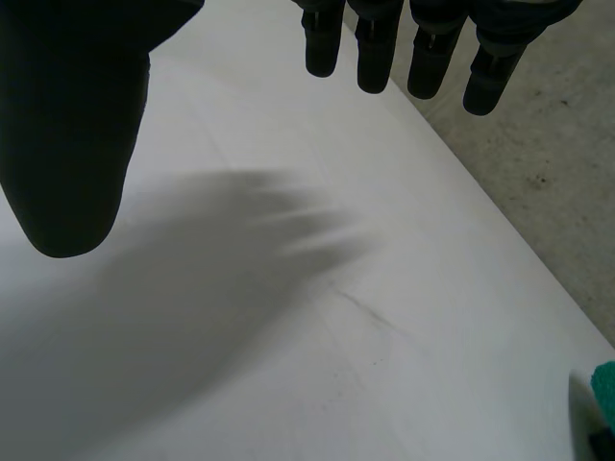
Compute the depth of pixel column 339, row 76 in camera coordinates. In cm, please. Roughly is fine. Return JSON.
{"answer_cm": 49}
